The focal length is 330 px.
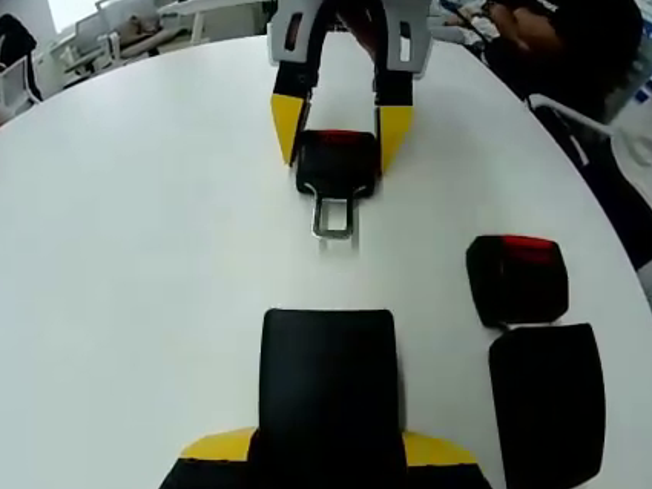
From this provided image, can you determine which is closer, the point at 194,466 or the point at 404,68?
the point at 194,466

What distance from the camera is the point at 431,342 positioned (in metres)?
0.143

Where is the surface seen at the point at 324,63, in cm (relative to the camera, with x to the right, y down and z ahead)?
(-0.1, -22.0, 35.1)

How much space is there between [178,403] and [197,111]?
263 millimetres

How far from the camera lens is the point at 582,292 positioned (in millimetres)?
161

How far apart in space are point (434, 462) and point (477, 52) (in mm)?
1154

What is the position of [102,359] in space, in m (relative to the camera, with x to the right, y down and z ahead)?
(-0.116, 0.056, 0.132)

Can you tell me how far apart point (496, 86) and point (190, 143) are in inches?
14.50

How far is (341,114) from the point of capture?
268 millimetres

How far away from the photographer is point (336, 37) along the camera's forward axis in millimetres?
433

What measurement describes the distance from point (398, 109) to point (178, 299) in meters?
0.169

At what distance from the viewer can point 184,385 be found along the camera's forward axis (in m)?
0.128

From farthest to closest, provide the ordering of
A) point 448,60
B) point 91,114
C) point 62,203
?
1. point 448,60
2. point 91,114
3. point 62,203

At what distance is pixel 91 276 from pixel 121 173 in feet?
0.331

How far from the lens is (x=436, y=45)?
1.449ft

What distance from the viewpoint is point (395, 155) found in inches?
9.06

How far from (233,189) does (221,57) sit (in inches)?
11.99

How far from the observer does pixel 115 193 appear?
0.209 m

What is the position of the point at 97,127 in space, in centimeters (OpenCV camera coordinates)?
(-25.4, -13.9, 28.4)

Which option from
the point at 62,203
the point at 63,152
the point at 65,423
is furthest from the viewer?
the point at 63,152

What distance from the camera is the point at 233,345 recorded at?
14.1 cm

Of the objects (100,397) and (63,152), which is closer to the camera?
(100,397)

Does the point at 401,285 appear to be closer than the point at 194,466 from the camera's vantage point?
No
